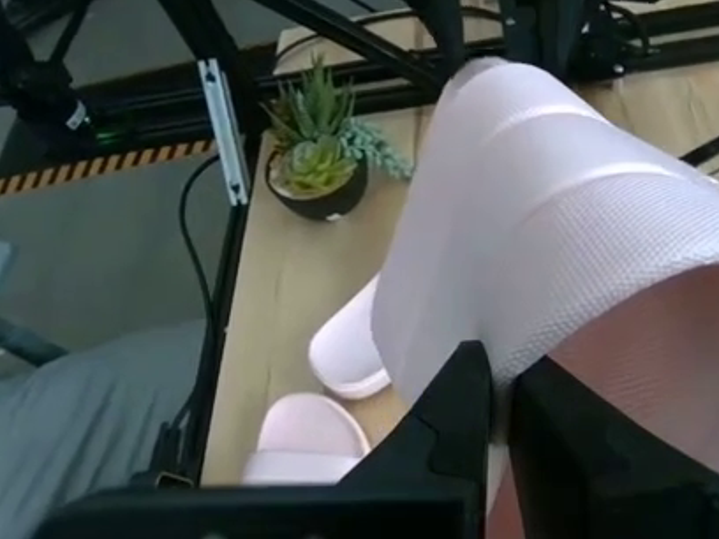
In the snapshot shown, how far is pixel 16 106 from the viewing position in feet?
2.312

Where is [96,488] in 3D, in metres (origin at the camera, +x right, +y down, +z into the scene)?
(-0.298, 0.253, 0.708)

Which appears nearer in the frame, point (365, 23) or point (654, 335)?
point (654, 335)

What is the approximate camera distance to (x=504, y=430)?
91 mm

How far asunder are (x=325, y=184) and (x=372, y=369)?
0.595 feet

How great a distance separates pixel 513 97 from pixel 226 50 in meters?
0.550

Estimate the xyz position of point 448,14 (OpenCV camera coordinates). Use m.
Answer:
(0.042, -0.120, 0.267)

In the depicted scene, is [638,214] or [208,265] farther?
[208,265]

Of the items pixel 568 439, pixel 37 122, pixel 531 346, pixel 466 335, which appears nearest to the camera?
pixel 568 439

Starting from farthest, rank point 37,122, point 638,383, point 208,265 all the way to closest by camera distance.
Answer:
point 37,122 > point 208,265 > point 638,383

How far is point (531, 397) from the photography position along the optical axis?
80mm

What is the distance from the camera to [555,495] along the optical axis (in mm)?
67

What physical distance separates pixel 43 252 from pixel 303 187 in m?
1.781

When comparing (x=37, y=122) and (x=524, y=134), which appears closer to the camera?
(x=524, y=134)

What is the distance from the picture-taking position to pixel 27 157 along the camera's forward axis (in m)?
2.343

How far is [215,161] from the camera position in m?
0.712

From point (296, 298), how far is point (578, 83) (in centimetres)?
38.5

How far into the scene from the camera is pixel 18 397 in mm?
794

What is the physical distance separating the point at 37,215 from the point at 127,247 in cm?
44.7

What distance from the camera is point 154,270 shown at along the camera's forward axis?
6.078 feet

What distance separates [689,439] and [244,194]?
590 millimetres

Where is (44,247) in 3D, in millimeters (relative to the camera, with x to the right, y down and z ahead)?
(-1020, -72, 2054)

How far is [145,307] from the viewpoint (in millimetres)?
1786
